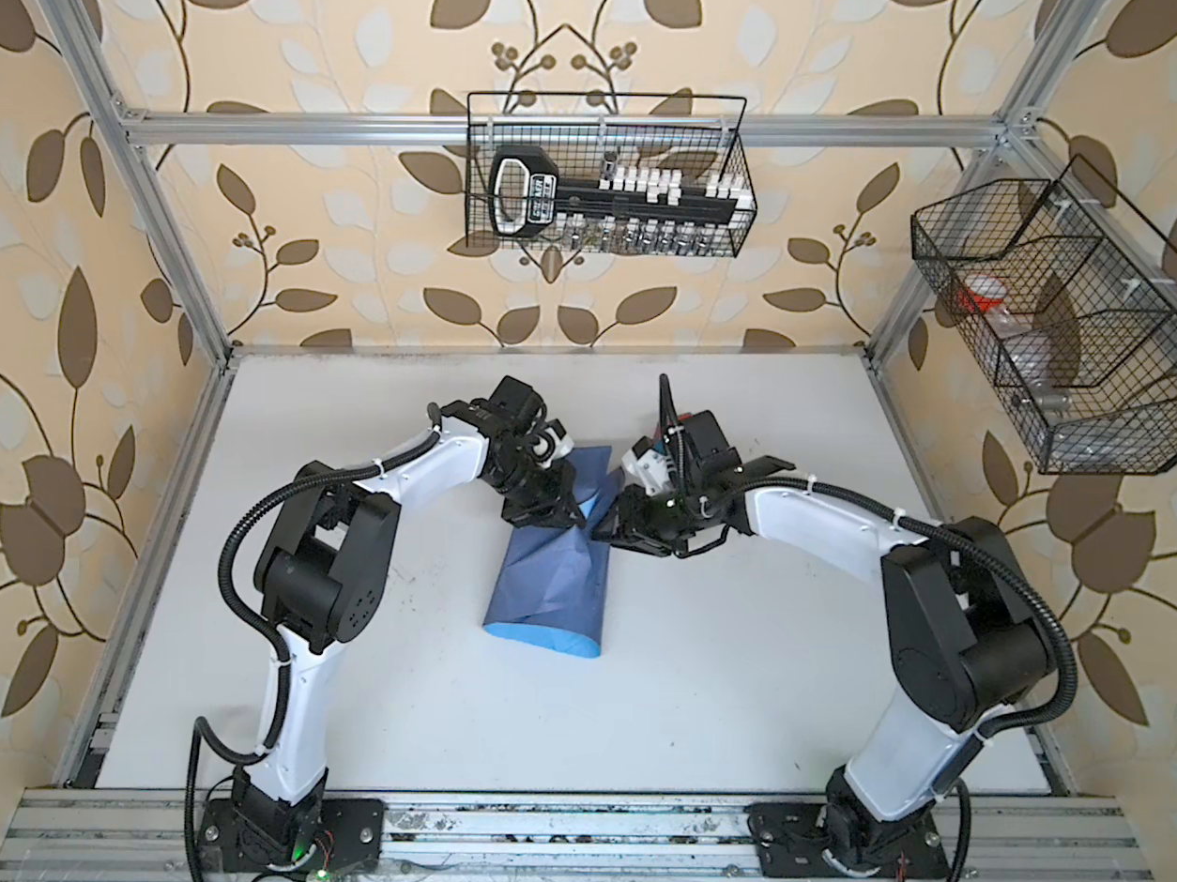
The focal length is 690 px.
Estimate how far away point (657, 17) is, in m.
0.842
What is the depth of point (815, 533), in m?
0.595
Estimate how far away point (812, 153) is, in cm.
97.2
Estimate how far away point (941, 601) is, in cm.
48.7
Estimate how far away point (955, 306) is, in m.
0.832
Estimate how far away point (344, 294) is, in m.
1.174
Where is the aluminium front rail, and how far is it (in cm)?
(54, 839), 76.4 cm
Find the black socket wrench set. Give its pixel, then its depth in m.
(629, 209), 0.847 m
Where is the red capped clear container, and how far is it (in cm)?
(982, 292), 82.1 cm
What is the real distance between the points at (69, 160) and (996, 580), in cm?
106.0
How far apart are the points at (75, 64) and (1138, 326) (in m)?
1.243
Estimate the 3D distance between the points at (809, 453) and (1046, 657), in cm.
62.3
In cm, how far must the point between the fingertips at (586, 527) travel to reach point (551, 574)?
9.0
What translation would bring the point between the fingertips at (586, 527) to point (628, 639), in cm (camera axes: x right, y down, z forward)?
5.3, 14.3, -1.8
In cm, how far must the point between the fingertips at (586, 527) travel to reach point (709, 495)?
24.8
